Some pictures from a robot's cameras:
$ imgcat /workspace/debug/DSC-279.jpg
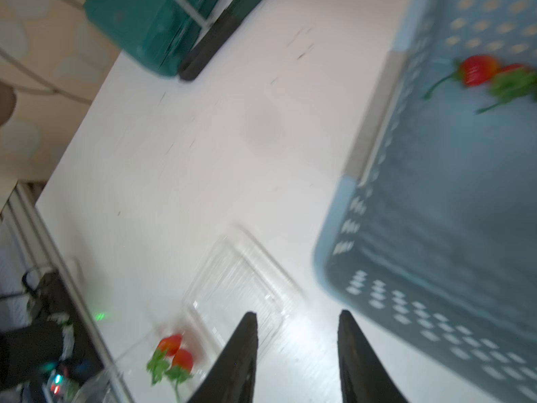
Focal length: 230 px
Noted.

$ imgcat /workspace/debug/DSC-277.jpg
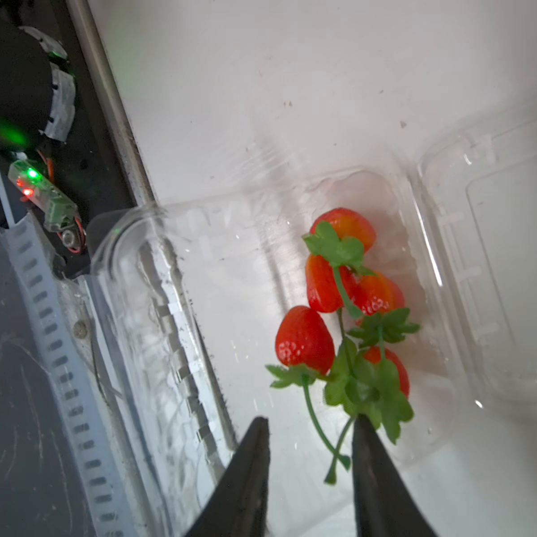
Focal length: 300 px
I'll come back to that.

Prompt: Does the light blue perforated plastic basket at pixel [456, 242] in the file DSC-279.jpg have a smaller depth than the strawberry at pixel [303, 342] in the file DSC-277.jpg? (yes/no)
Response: no

